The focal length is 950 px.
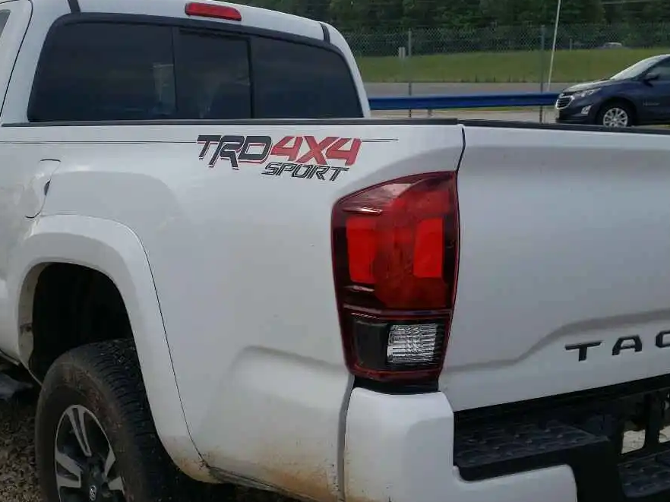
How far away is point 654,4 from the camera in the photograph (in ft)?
206

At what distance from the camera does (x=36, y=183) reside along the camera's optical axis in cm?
314

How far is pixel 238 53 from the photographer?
411 cm

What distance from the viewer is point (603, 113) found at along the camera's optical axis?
17286mm

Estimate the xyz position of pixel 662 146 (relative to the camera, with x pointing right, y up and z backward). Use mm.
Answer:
(835, 267, -2423)

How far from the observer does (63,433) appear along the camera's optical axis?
303 cm

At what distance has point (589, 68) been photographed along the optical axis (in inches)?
1318

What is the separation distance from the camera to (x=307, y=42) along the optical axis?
438 centimetres

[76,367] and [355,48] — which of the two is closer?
[76,367]

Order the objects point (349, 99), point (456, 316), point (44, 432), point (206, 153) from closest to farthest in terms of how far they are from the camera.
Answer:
point (456, 316) → point (206, 153) → point (44, 432) → point (349, 99)

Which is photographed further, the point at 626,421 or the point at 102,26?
the point at 102,26

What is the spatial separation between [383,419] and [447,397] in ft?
0.60

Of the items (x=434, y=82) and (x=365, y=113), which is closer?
(x=365, y=113)

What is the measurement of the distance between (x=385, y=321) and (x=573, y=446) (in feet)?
1.80

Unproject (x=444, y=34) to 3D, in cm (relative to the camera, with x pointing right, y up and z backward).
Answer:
(339, 666, -2955)

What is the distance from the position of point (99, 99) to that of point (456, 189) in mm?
2168

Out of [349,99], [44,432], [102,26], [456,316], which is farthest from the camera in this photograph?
[349,99]

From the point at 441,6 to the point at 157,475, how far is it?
55.5 m

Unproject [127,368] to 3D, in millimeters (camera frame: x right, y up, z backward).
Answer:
(-600, -342, -2758)

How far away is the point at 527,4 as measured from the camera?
59216 mm

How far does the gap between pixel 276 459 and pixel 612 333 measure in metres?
0.89

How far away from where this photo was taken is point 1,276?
133 inches

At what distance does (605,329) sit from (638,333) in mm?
130
